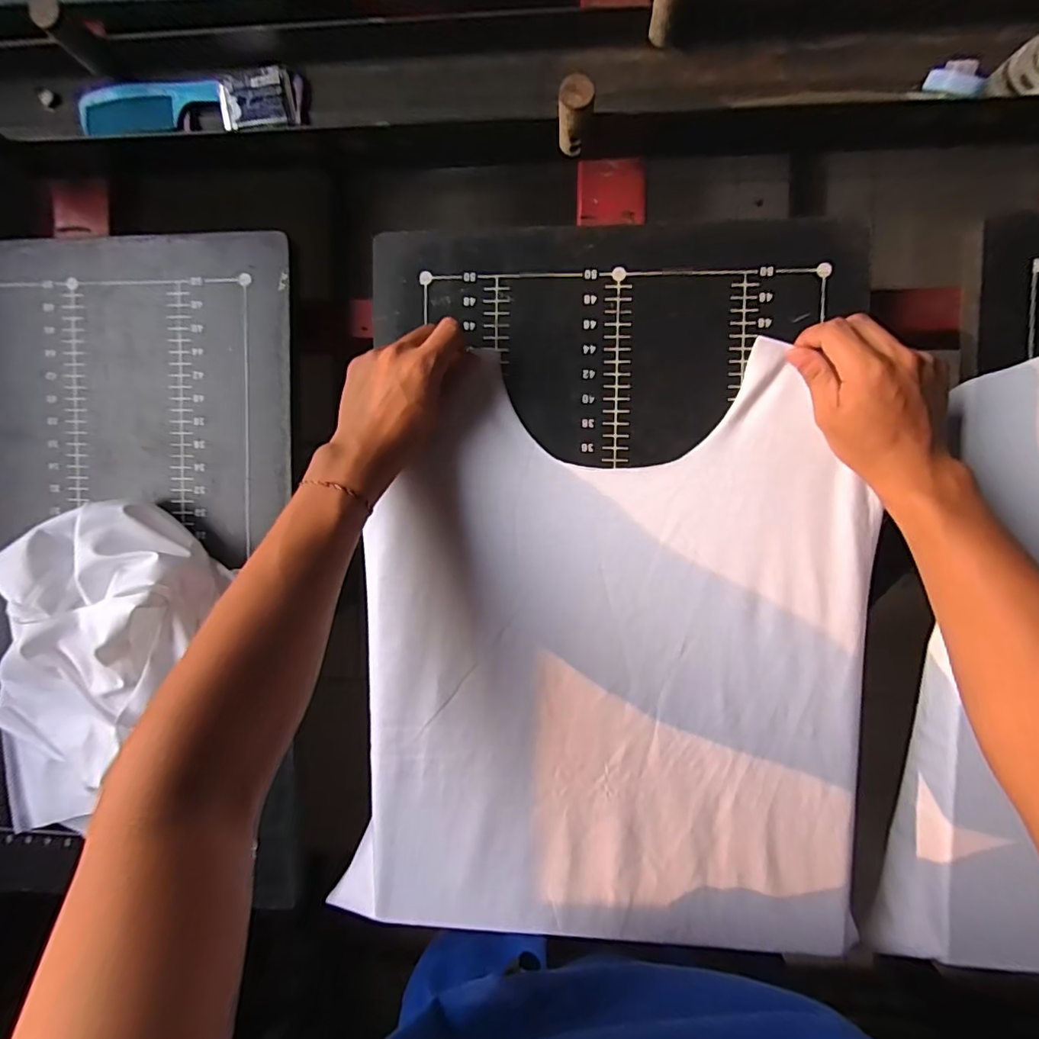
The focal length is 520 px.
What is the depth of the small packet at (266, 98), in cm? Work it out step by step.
Edge pixels: (219, 97), (304, 97)
Physical size ≈ 7.0 cm
Apparent size = 304 - 219 = 85 px
Distance = focal length * physical size / apparent size = 520 * 7.0 / 85 = 42.8 cm
